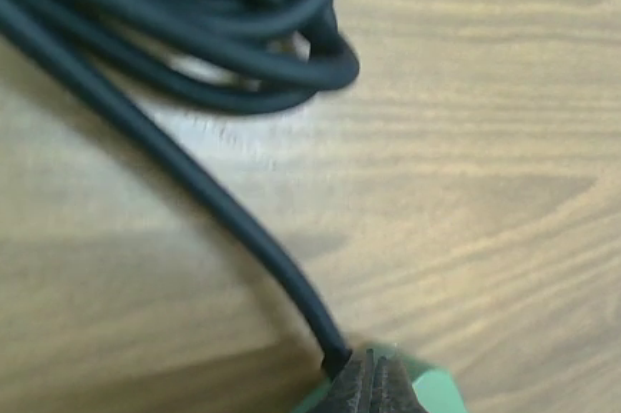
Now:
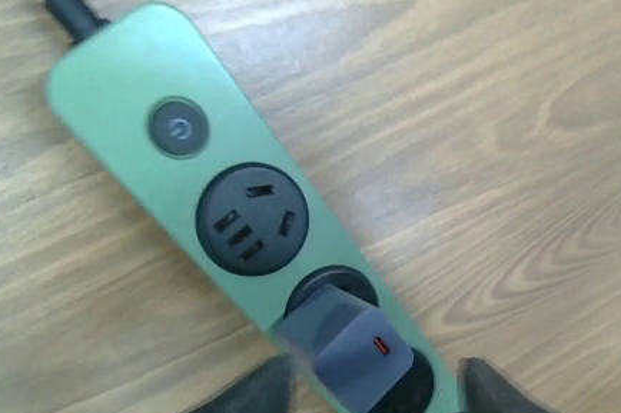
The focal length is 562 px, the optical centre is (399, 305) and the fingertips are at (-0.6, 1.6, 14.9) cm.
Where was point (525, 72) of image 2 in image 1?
out of view
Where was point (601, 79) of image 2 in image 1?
out of view
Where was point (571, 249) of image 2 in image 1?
out of view
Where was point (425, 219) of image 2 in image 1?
[559, 373]
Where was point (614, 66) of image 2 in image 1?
out of view
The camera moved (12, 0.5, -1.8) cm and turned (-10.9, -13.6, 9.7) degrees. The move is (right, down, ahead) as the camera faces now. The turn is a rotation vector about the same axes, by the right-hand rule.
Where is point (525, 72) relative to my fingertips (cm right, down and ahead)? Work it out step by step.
Same point in image 1: out of view, so can't triangulate
Depth ≈ 25.7 cm
Right of the camera = (x - centre x) · depth / focal length = (525 - 399) · 25.7 / 562 = 5.8 cm
Down from the camera = (y - centre y) · depth / focal length = (72 - 305) · 25.7 / 562 = -10.7 cm
From the fingertips = (right, down, depth) - fingertips = (5.8, -10.7, 25.7) - (-0.6, 1.6, 14.9) = (6.4, -12.3, 10.8) cm
If I closed now, would that point be between the fingertips? no
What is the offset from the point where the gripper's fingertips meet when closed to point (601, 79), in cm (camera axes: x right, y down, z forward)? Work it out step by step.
Same point in image 1: out of view, so can't triangulate
Depth ≈ 28.1 cm
Right of the camera = (x - centre x) · depth / focal length = (601 - 399) · 28.1 / 562 = 10.1 cm
Down from the camera = (y - centre y) · depth / focal length = (79 - 305) · 28.1 / 562 = -11.3 cm
From the fingertips = (right, down, depth) - fingertips = (10.1, -11.3, 28.1) - (-0.6, 1.6, 14.9) = (10.7, -12.9, 13.2) cm
If I closed now, would that point be between the fingertips? no
